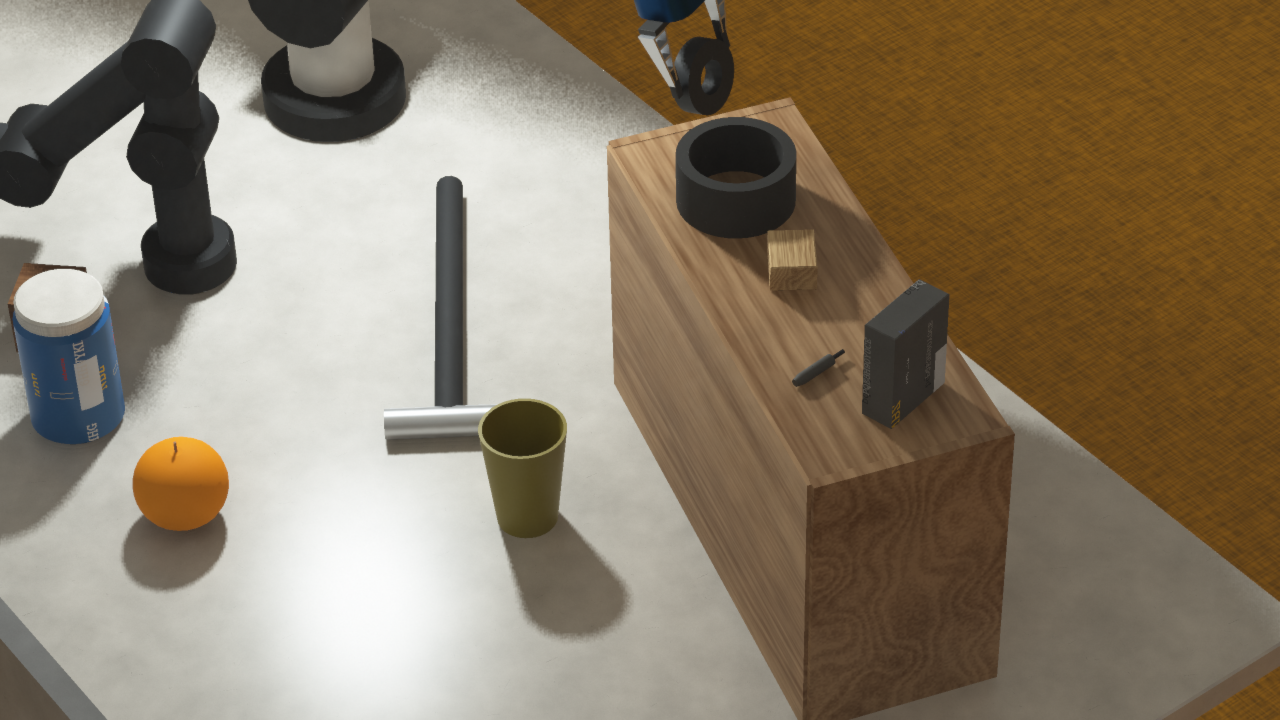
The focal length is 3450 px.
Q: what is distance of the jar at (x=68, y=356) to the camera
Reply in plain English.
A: The jar at (x=68, y=356) has a depth from the camera of 2.91 m.
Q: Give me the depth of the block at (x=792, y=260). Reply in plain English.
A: The camera sees the block at (x=792, y=260) at a depth of 2.70 m.
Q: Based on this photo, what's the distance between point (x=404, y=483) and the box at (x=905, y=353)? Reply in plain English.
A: The segment joining point (x=404, y=483) and the box at (x=905, y=353) has a length of 0.56 m.
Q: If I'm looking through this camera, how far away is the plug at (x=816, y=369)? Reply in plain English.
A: In camera coordinates, the plug at (x=816, y=369) has a depth of 2.63 m.
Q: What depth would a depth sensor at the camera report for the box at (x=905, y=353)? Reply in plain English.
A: The z-distance from the camera to the box at (x=905, y=353) is 2.55 m.
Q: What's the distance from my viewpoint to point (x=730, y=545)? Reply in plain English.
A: The camera depth at point (x=730, y=545) is 2.79 m.
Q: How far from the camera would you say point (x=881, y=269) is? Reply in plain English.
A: In this image, the depth of point (x=881, y=269) is roughly 2.73 m.
